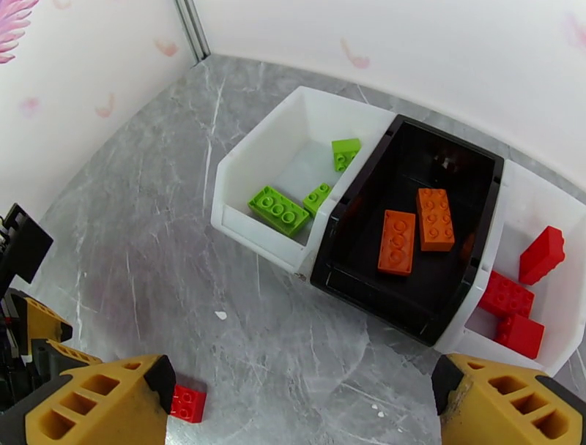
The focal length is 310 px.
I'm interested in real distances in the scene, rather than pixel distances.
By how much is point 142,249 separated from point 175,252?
5.2 centimetres

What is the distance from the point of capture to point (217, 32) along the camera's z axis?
0.570m

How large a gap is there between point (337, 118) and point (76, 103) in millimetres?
531

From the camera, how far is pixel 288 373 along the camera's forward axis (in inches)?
9.78

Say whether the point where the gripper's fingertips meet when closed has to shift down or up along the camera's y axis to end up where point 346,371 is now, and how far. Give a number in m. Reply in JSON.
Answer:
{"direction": "down", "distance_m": 0.078}

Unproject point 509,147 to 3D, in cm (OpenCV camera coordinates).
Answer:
(29.6, -10.9, 34.6)

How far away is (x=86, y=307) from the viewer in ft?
1.008

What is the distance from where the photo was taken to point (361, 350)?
25.1 centimetres

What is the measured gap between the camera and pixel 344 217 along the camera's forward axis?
23.6 centimetres

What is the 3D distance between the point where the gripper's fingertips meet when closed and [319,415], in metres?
0.177

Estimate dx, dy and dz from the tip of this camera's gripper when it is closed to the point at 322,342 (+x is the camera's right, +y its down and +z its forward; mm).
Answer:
(17, 56, 170)

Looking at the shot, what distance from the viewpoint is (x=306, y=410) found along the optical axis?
22.8 cm

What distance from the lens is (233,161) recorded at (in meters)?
0.285

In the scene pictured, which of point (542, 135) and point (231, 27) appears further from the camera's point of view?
point (231, 27)

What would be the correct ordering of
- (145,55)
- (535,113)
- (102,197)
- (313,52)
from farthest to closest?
(145,55) → (313,52) → (102,197) → (535,113)

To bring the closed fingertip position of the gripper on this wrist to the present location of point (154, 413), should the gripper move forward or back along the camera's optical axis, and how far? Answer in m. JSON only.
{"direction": "back", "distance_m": 0.017}

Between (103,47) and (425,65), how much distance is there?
60.5 centimetres

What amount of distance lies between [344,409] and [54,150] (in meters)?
0.670

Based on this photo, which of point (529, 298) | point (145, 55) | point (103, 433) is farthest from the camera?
point (145, 55)

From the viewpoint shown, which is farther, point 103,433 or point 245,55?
point 245,55

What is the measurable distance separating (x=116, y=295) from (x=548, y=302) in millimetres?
486

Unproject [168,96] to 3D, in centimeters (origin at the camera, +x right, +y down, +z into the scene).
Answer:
(-26.4, -25.6, 52.9)

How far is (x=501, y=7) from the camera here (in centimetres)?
22.8

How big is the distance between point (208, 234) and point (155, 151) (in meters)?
0.204

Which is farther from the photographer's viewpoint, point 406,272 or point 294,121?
point 294,121

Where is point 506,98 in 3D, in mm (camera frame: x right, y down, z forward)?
(287, -176, 322)

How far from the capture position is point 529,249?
24.3cm
